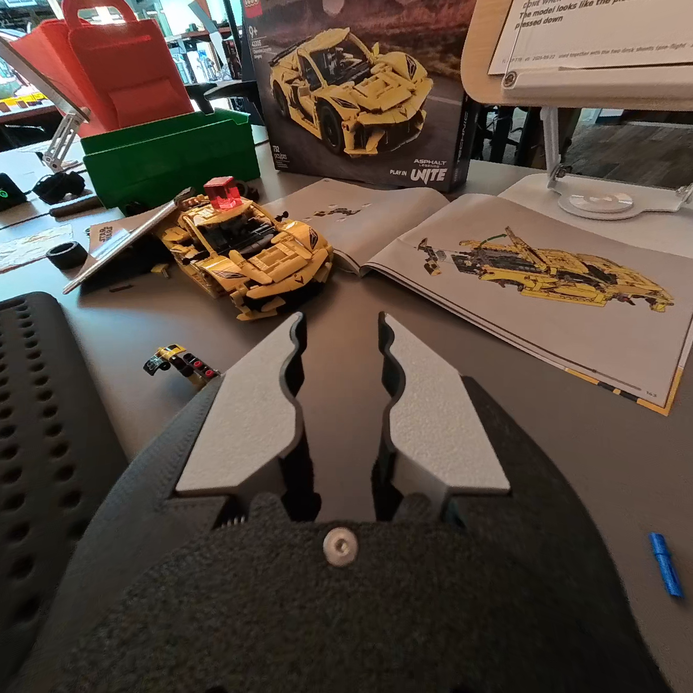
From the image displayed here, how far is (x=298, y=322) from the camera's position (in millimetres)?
124

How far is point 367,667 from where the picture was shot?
0.124ft

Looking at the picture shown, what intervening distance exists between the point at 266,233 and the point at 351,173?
0.912ft

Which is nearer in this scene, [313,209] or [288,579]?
[288,579]

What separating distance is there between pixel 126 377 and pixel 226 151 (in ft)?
1.58

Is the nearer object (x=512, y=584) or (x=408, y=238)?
(x=512, y=584)

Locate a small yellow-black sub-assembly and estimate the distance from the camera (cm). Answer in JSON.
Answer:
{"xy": [180, 362], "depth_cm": 22.7}

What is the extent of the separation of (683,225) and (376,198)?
35.1 cm

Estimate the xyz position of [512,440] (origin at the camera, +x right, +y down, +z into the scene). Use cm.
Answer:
(4.1, 2.4, 7.2)

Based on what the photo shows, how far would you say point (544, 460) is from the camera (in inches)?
2.67

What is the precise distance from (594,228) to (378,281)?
25.1 cm

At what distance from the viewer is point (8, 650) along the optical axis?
0.12 meters

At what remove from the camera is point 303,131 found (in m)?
0.52

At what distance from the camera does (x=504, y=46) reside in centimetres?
28.6

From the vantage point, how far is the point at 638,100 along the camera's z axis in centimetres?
23.1

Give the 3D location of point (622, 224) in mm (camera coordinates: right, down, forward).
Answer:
(306, -136, 323)

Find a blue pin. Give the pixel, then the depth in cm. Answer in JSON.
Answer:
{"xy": [665, 568], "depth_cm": 13.1}

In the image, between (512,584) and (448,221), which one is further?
(448,221)

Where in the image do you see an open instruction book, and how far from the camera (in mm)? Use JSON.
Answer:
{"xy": [506, 270], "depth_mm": 289}

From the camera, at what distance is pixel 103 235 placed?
17.96 inches

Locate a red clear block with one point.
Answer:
[224, 195]

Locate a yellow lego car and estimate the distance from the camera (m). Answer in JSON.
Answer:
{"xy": [243, 258], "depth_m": 0.290}
